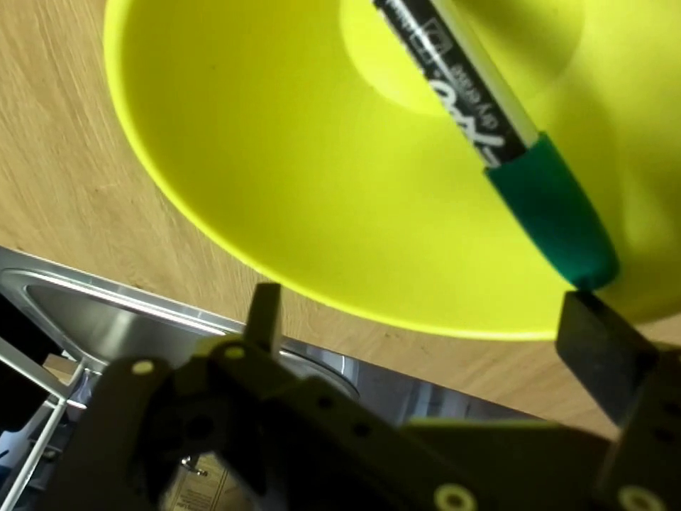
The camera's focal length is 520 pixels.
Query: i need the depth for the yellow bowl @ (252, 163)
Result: About 18.1 cm
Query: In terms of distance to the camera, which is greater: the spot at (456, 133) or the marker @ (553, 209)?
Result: The spot at (456, 133)
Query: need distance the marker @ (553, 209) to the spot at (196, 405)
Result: About 10.6 cm
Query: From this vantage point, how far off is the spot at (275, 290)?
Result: About 14.8 cm
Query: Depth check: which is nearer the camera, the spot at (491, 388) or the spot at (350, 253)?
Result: The spot at (350, 253)
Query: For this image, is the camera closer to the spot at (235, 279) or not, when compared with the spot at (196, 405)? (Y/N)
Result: N
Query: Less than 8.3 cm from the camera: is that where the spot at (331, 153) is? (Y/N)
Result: N
